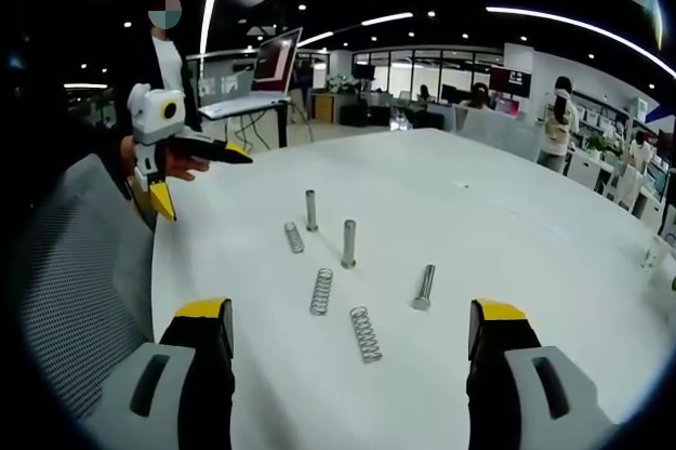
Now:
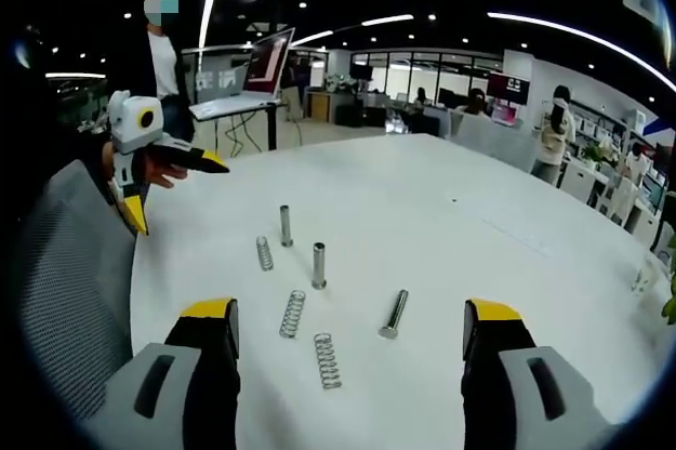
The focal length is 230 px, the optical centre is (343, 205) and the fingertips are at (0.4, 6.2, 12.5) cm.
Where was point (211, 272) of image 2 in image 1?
[238, 259]
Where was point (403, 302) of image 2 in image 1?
[431, 276]
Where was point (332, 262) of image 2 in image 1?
[358, 243]
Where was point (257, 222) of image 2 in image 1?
[279, 212]
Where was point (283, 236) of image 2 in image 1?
[309, 221]
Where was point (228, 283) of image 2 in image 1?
[256, 269]
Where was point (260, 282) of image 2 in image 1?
[289, 266]
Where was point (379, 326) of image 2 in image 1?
[410, 299]
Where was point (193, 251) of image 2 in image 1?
[217, 242]
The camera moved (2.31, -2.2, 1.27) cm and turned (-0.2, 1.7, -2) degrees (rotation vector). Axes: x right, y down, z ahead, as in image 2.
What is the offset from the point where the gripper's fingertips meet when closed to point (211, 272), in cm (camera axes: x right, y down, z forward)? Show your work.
In image 1: (238, 259)
Lens distortion: too large to triangulate
Estimated depth ~ 24.2 cm
Right of the camera ~ -16.3 cm
Down from the camera ~ 8.3 cm
From the fingertips = (right, down, depth) - fingertips = (-16.3, 8.3, 24.2) - (0.4, 6.2, 12.5) = (-16.7, 2.1, 11.7) cm
Between the fingers? no
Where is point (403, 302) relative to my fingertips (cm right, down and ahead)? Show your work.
In image 1: (431, 276)
Lens distortion: too large to triangulate
Estimated depth ~ 22.0 cm
Right of the camera ~ 6.3 cm
Down from the camera ~ 10.3 cm
From the fingertips = (right, down, depth) - fingertips = (6.3, 10.3, 22.0) - (0.4, 6.2, 12.5) = (5.9, 4.1, 9.5) cm
Between the fingers? no
